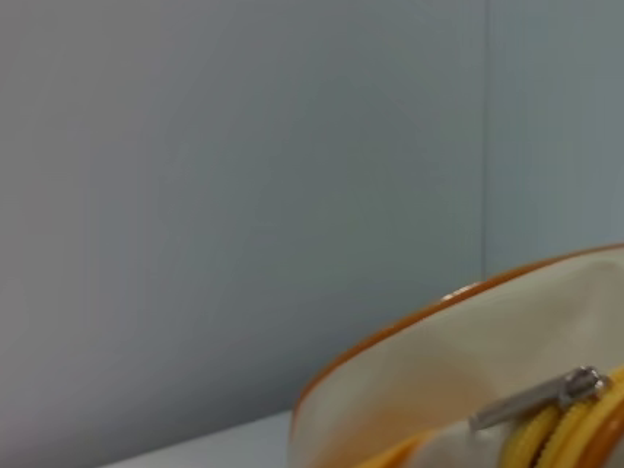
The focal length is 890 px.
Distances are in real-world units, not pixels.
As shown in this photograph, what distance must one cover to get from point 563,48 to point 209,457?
38.5 centimetres

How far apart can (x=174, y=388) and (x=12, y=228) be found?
5.24 inches

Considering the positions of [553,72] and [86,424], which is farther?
[553,72]

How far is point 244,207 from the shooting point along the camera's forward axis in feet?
1.683

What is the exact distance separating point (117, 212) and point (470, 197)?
254mm

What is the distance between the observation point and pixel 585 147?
680 mm

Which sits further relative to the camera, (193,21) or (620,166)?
(620,166)

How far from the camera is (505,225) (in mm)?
636

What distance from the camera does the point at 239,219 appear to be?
1.682 ft

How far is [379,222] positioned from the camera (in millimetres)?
570

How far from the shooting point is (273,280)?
0.534 metres

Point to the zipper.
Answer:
[541, 398]

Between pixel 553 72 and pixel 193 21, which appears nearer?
pixel 193 21

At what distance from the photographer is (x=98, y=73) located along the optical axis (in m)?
0.451

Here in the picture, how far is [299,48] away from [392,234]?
14.0 centimetres

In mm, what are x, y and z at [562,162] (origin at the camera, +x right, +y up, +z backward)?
(188, 54, -664)

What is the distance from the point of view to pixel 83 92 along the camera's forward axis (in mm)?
449

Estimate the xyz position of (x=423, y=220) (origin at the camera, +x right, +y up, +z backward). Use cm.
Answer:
(7.5, 0.9, -59.1)
